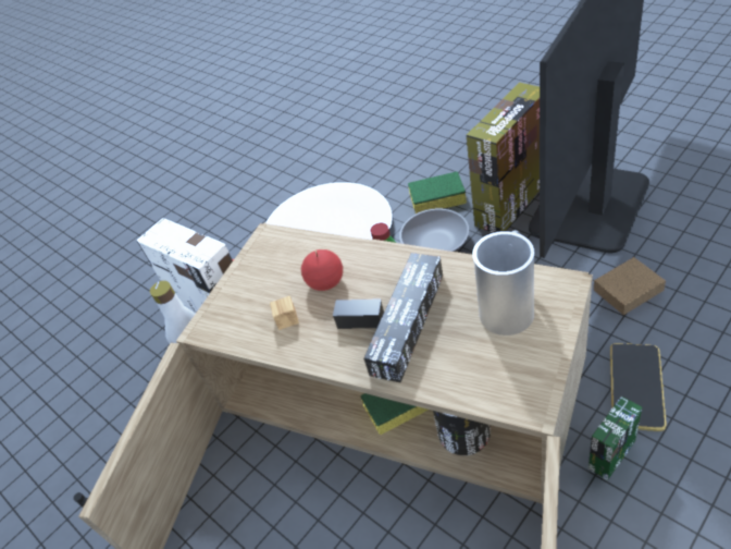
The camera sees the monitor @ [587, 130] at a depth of 40.6 inches.
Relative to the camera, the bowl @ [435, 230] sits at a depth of 48.9 inches.
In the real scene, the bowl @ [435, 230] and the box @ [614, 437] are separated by 21.6 inches, point to point.
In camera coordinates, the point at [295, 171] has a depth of 57.7 inches.
